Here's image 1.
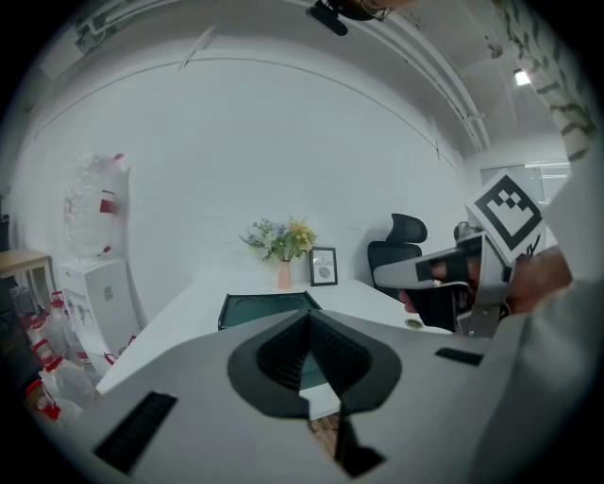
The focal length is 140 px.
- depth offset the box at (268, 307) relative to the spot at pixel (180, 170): -171 millimeters
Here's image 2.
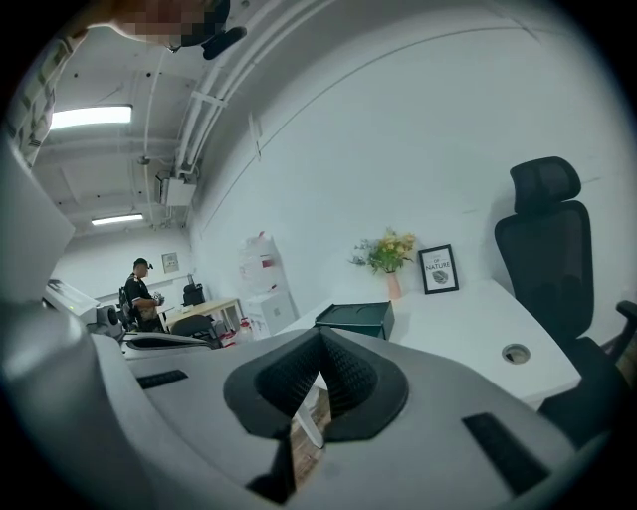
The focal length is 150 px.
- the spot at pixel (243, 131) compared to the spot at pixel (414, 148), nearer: the spot at pixel (414, 148)
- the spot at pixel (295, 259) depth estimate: 1148 millimeters
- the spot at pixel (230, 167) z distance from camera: 1634 millimeters
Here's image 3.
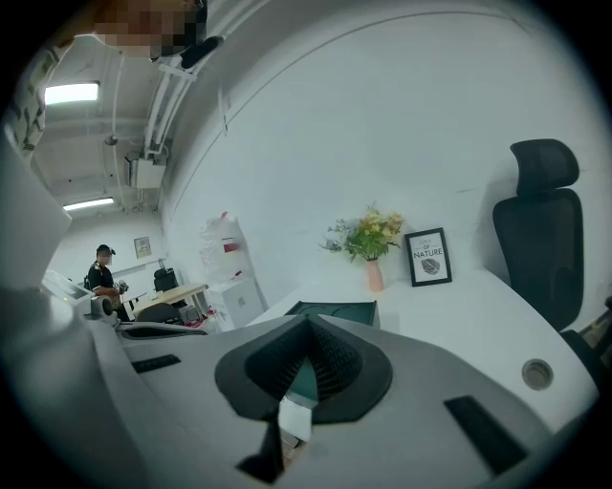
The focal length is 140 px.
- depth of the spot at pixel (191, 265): 2000 millimeters
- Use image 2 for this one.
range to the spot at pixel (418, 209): 620 millimeters
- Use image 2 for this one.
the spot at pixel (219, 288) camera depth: 2518 millimeters
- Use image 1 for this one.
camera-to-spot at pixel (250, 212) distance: 644 millimeters
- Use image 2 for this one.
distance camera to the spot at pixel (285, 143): 1040 millimeters
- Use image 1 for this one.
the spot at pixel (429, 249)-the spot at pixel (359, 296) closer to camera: the spot at pixel (359, 296)
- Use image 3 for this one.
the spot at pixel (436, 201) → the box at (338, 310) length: 535 millimeters
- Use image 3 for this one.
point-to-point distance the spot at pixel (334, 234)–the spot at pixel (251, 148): 822 millimeters
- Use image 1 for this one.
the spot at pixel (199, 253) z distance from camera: 583 millimeters
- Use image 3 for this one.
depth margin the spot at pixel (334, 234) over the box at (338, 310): 231 millimeters
